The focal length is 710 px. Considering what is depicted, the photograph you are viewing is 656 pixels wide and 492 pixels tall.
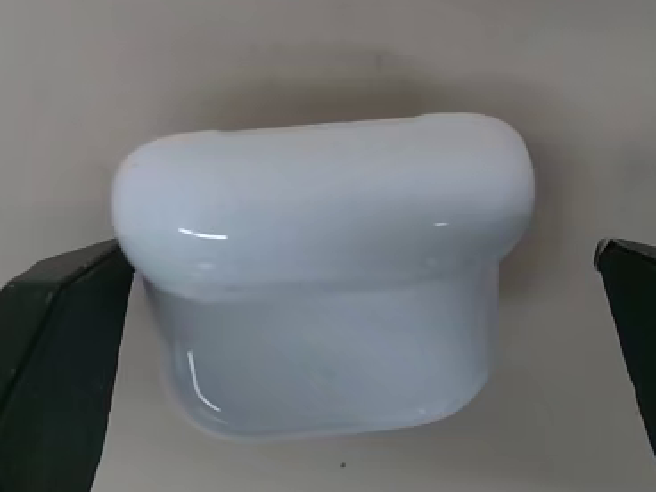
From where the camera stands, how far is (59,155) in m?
0.097

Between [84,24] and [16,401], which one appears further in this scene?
[84,24]

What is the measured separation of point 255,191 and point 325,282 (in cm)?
1.4

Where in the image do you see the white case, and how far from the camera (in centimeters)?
(321, 271), 8.3 centimeters

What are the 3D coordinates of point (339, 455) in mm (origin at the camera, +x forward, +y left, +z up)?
(109, -2, -32)

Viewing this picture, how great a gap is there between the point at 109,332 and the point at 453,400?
0.154 ft

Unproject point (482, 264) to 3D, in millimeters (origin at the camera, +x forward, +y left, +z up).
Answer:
(88, -19, -2)

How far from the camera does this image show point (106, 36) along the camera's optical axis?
0.301 ft

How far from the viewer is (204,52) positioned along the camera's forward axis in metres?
0.093

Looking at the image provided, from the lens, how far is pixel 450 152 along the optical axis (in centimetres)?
8.3

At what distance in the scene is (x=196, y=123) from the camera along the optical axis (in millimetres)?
97

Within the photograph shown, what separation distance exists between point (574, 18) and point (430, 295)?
42 mm

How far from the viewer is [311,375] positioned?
95 mm

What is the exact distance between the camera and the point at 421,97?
0.319 feet

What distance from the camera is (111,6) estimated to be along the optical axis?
0.297 ft

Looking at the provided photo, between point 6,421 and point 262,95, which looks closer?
point 6,421

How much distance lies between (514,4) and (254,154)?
42mm
